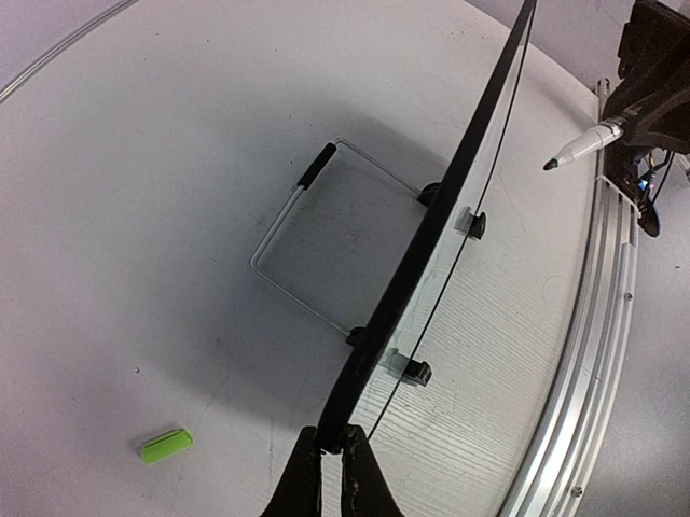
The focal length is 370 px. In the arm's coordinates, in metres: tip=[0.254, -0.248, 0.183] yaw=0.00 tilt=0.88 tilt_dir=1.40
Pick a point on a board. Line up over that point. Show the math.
Board: at (410, 269)
Going straight down, the gripper lands at: (288, 416)
Gap right in the image ≈ 0.011 m
Gap up in the image ≈ 0.040 m
Image right, in the arm's axes = (cos(yaw), sin(yaw)) = (cos(0.00), sin(0.00)) = (1.000, 0.000)
Image up, in the arm's axes = (-sin(yaw), cos(yaw)) = (0.000, 1.000)
Move = gap right × image right + gap up × image up = 0.011 × (1.000, 0.000) + 0.040 × (0.000, 1.000) = (0.011, 0.040) m
New position = tip + move = (0.254, -0.248) + (0.011, 0.040) = (0.265, -0.208) m
Distance to move = √(0.011² + 0.040²) = 0.041 m
Lined up before the move (within 0.02 m)? 0.041 ≥ 0.02, so no
